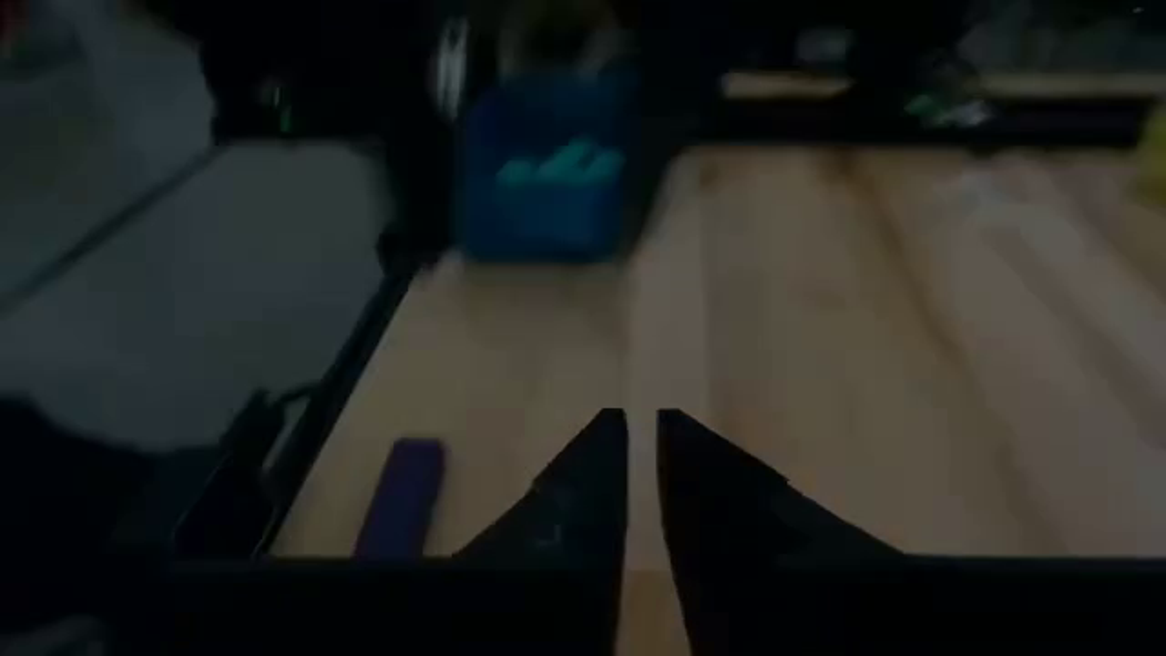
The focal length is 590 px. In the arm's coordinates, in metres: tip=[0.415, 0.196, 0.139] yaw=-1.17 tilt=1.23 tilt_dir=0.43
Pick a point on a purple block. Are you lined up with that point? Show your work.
Purple block: pixel (405, 492)
Spot straight below the gripper: below the picture
Error right in the picture: about -0.103 m
Error up in the picture: about 0.083 m
Picture right, in the arm's axes = (cos(yaw), sin(yaw)) = (cos(-1.17), sin(-1.17)) = (0.390, -0.921)
Picture up, in the arm's axes = (-sin(yaw), cos(yaw)) = (0.921, 0.390)
Move = error right * picture right + error up * picture up = -0.103 * (0.390, -0.921) + 0.083 * (0.921, 0.390) = (0.036, 0.127) m
New position = tip + move = (0.415, 0.196) + (0.036, 0.127) = (0.451, 0.323) m
Distance to move = sqrt(0.036^2 + 0.127^2) = 0.132 m
Lined up (within 0.02 m)? 0.132 >= 0.02, so no
